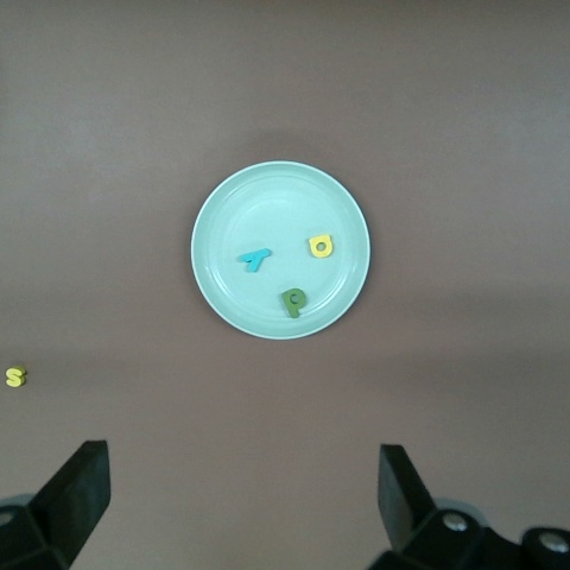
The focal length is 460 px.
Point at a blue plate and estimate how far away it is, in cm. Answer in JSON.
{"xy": [277, 284], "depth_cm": 53.7}
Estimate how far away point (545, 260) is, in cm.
52.3
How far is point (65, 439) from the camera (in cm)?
59.6
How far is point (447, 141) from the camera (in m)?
0.505
